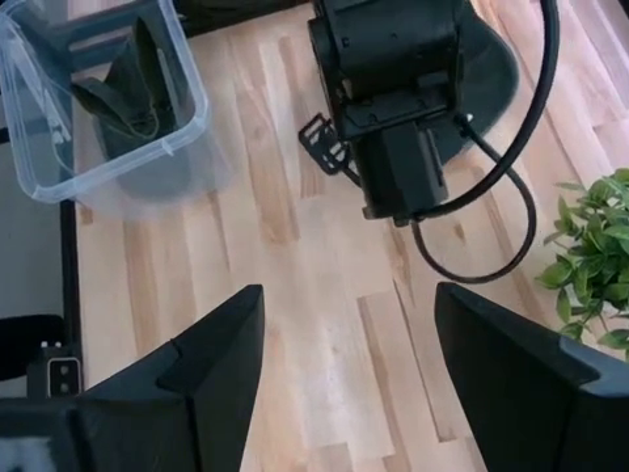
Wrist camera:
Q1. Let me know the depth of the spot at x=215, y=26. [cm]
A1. Its depth is about 59.4 cm.

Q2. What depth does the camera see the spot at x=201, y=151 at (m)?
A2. That's 0.435 m.

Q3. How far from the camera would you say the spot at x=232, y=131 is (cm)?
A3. Approximately 54.7 cm.

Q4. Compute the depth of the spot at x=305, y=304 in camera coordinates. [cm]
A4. The camera is 47.0 cm from the spot at x=305, y=304.

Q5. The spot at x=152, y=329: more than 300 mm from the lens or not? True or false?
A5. True

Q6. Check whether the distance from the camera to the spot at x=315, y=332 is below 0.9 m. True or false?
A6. True

